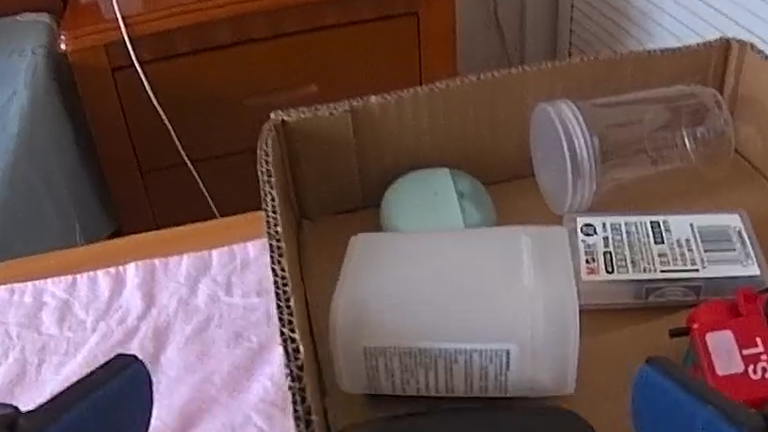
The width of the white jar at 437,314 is 8.2 cm.
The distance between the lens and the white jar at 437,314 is 24.3 cm.
